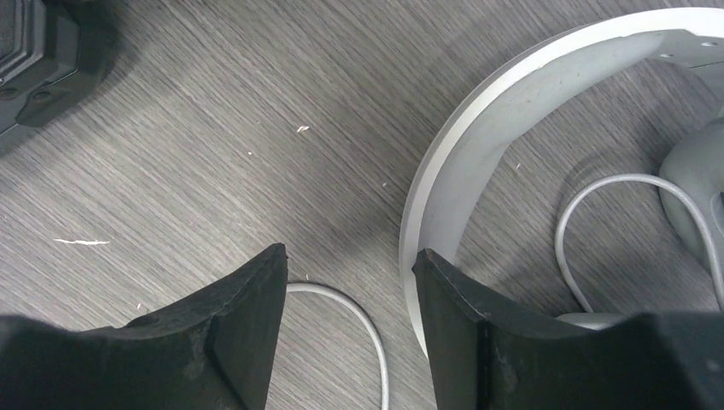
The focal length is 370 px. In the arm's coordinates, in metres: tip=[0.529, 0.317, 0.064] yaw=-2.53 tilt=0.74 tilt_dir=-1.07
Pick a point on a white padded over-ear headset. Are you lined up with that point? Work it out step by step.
White padded over-ear headset: at (674, 36)
Going straight down, the gripper lands at: (343, 232)
Offset right in the picture ≈ 0.129 m
Offset up in the picture ≈ 0.087 m
Picture right, in the arm's axes = (cos(yaw), sin(yaw)) = (cos(-2.53), sin(-2.53)) = (-0.819, -0.574)
Picture up, in the arm's axes = (-sin(yaw), cos(yaw)) = (0.574, -0.819)
Move = offset right * picture right + offset up * picture up = 0.129 * (-0.819, -0.574) + 0.087 * (0.574, -0.819) = (-0.056, -0.145) m
New position = tip + move = (0.529, 0.317) + (-0.056, -0.145) = (0.473, 0.172) m
Length of the move = sqrt((-0.056)^2 + (-0.145)^2) = 0.155 m
Lined up (within 0.02 m)? 0.155 >= 0.02, so no
